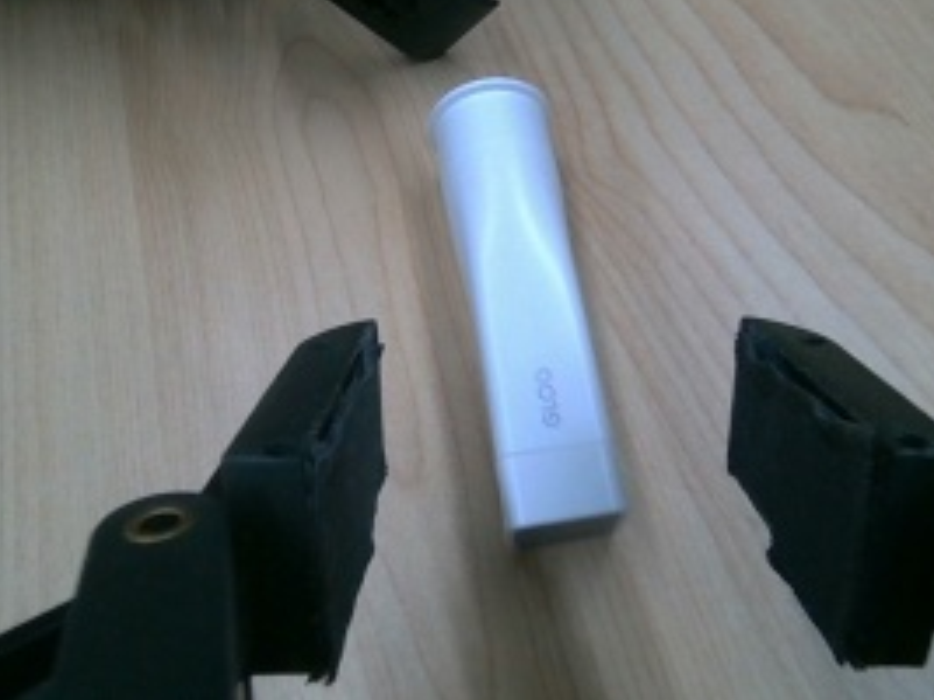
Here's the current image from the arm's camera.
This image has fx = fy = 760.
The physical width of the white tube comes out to 0.8 in.
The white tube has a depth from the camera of 5.2 in.
